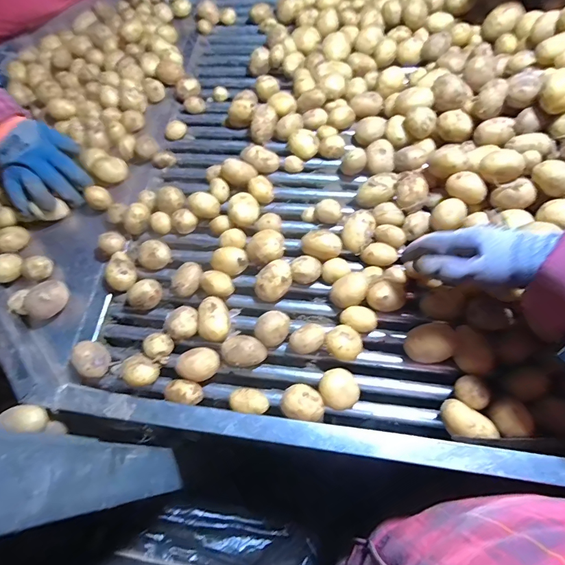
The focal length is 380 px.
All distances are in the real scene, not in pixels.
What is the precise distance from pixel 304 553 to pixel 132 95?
0.734 metres

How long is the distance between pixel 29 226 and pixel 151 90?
1.021 feet

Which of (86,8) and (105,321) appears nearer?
(105,321)

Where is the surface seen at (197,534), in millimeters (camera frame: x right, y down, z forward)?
(-112, 329, 491)

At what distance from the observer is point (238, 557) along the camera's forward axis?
1.534 feet

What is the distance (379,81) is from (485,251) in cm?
39.8

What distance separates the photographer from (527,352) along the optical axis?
416 millimetres

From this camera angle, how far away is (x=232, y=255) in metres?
0.515

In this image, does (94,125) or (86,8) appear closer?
(94,125)

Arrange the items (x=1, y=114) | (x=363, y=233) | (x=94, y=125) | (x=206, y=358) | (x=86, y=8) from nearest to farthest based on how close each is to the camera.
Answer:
(x=206, y=358), (x=363, y=233), (x=1, y=114), (x=94, y=125), (x=86, y=8)

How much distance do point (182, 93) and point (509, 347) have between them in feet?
2.092

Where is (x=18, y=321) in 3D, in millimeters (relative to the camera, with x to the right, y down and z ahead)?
(-360, 53, 513)

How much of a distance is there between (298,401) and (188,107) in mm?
538

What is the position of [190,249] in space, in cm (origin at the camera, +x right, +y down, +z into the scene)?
(-13.5, -4.9, 56.4)

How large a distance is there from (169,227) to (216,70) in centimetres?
36.2

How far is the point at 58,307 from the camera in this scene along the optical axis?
1.669 feet

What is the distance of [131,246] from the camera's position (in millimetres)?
571

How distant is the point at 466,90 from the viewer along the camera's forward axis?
0.565m

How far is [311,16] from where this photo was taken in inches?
28.52

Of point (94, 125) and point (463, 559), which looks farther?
point (94, 125)

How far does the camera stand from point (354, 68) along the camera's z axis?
0.655 meters

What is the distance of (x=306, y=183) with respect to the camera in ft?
1.991

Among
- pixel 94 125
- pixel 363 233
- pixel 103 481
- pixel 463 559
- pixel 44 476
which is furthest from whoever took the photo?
pixel 94 125
